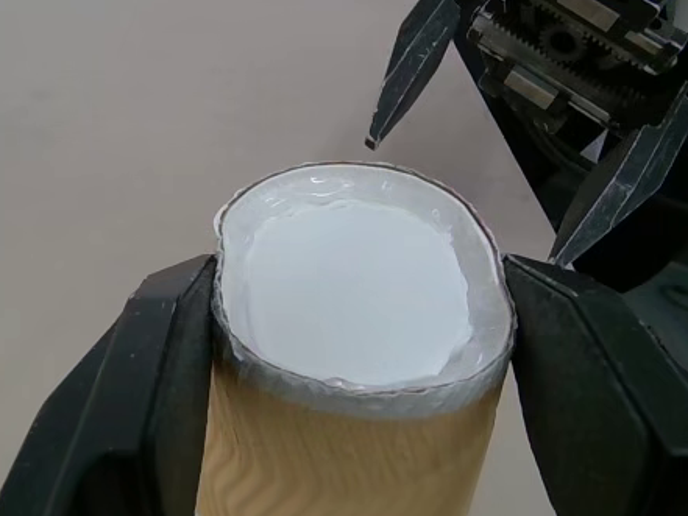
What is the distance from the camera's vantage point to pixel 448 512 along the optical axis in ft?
0.343

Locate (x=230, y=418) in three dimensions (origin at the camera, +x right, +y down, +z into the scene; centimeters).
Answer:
(-1.8, 2.5, 9.5)

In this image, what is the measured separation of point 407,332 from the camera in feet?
0.296

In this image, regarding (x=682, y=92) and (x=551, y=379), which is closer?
(x=551, y=379)

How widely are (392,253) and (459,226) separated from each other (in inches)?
0.54

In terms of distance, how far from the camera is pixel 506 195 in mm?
392

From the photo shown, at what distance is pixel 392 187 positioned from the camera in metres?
0.116

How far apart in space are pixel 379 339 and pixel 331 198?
0.113 feet

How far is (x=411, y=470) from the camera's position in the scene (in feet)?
0.302

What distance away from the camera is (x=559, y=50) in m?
0.204

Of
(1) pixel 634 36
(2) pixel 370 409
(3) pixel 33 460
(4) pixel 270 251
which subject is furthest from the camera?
(1) pixel 634 36

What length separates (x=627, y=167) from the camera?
18.3 cm

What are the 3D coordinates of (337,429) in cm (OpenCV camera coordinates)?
(-0.1, 2.3, 8.4)

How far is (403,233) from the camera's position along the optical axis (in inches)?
4.27

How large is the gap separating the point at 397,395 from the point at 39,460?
4.3cm

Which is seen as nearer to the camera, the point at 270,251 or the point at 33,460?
the point at 33,460

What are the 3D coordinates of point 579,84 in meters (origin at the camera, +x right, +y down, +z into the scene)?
(0.077, -0.057, 0.205)

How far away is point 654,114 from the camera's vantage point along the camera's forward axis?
19.2 cm

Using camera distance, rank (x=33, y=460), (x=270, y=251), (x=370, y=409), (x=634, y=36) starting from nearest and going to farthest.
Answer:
(x=33, y=460)
(x=370, y=409)
(x=270, y=251)
(x=634, y=36)

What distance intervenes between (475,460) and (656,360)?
4.4 centimetres

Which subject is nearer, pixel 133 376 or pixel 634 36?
pixel 133 376

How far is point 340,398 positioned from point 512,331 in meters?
0.030
